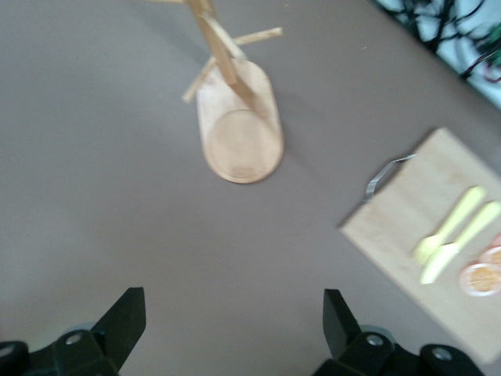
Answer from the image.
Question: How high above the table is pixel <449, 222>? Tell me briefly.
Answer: Measured up from the table, pixel <449, 222> is at 22 mm.

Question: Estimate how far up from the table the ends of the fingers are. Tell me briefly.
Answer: The fingertips are 376 mm off the table.

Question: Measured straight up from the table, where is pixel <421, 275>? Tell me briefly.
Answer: Relative to the table, the height of pixel <421, 275> is 17 mm.

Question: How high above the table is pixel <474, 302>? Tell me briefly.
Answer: Measured up from the table, pixel <474, 302> is at 16 mm.

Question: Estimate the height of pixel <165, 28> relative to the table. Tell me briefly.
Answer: Pixel <165, 28> is 0 mm above the table.

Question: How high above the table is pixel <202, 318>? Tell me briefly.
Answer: Pixel <202, 318> is 0 mm above the table.

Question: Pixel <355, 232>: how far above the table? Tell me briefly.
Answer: Pixel <355, 232> is 16 mm above the table.

